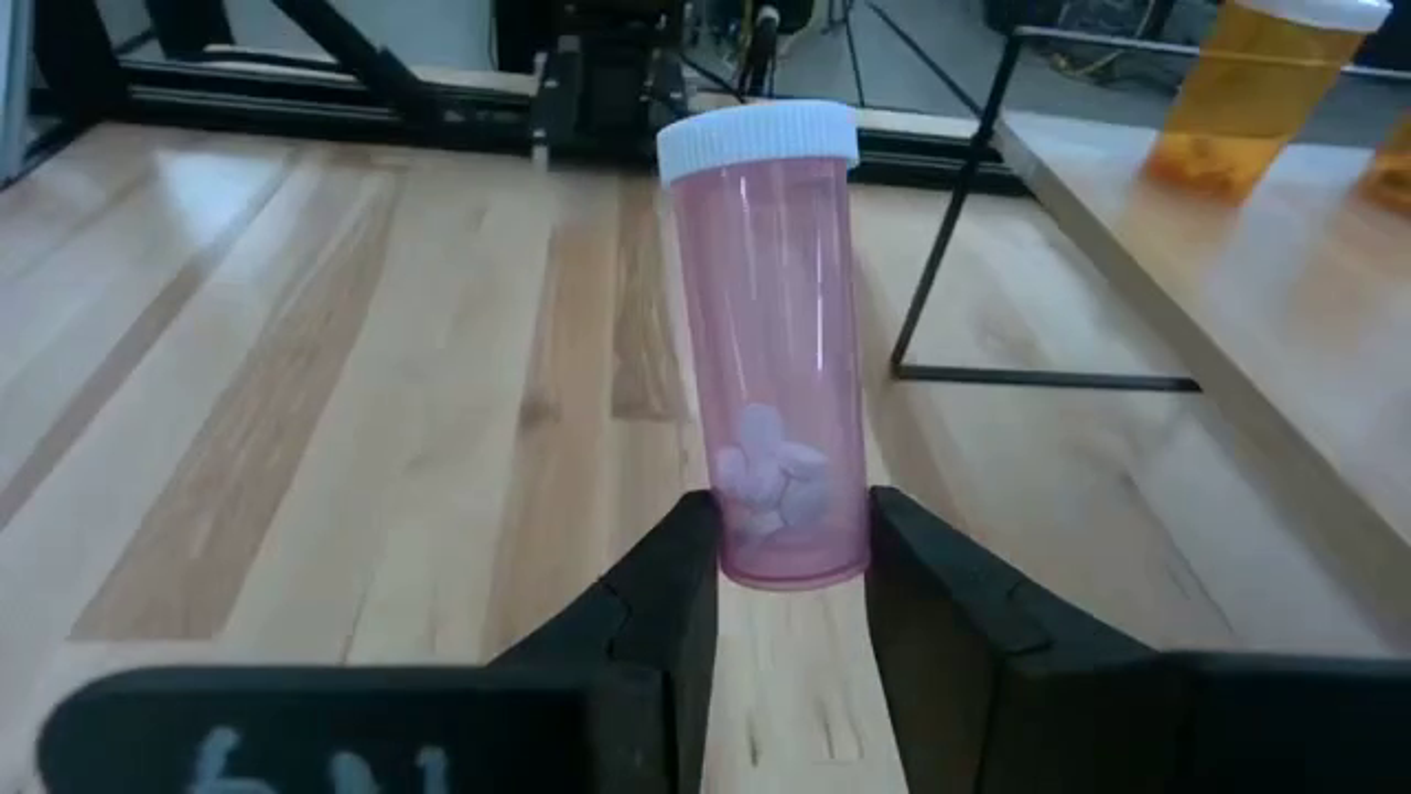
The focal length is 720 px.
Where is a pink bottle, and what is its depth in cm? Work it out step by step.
Pixel: (757, 162)
Opposite edges: (756, 107), (769, 588)
Apparent size = √((769 − 756)² + (588 − 107)²) = 481 px
Real size ≈ 6.2 cm
Distance = focal length × real size / apparent size = 720 × 6.2 / 481 = 9.3 cm
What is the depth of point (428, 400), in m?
0.338
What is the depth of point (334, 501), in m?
0.289
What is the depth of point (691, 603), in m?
0.075
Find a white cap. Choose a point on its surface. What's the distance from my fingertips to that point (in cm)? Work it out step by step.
Where the fingertips would meet: pixel (785, 521), depth ≈ 10.9 cm
White cap: pixel (801, 129), depth ≈ 8.5 cm
Ahead = object depth − fingertip depth = 8.5 − 10.9 = -2.4 cm
Right of the fingertips ≈ 0.0 cm
Down from the fingertips ≈ -5.1 cm
Distance = √(ahead² + right² + down²) = √((-2.4)² + 0.0² + (-5.1)²) = 5.6 cm
